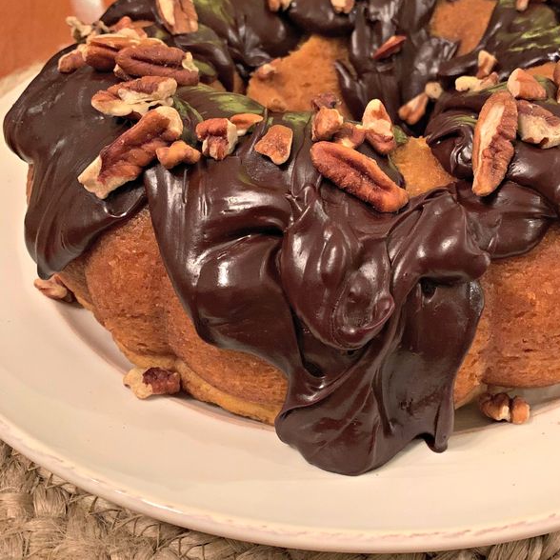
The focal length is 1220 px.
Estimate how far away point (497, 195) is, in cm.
34.6
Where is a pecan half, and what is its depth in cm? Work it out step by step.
Position in the image: (493, 142)
Edges: (483, 194), (504, 91)
Size in the image = √((504 - 483)² + (194 - 91)²) = 105 px
Physical size ≈ 3.0 cm
Distance = focal length · physical size / size in the image = 1220 · 3.0 / 105 = 34.9 cm
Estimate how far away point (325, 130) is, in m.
0.35
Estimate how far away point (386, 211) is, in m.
0.34
